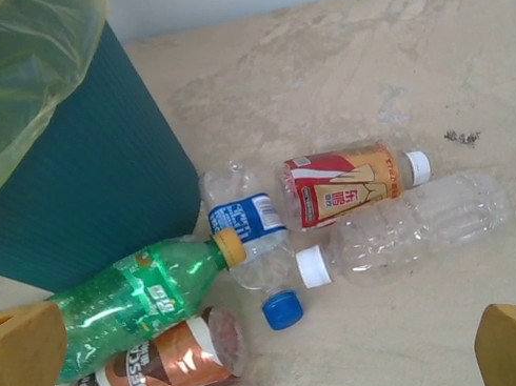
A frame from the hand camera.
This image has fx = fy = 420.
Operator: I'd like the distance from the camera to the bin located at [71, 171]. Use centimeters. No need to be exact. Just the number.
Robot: 27
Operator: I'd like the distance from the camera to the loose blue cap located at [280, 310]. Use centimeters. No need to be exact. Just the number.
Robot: 33
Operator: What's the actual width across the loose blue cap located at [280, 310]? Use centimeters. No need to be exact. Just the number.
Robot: 3
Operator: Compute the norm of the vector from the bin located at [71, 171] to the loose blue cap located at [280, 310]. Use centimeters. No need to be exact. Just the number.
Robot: 19
